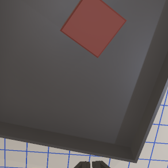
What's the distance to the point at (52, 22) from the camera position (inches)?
approx. 10.5 inches
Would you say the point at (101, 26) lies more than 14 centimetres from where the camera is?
yes
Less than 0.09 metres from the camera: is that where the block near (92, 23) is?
no
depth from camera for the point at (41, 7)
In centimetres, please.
approx. 26.1 centimetres
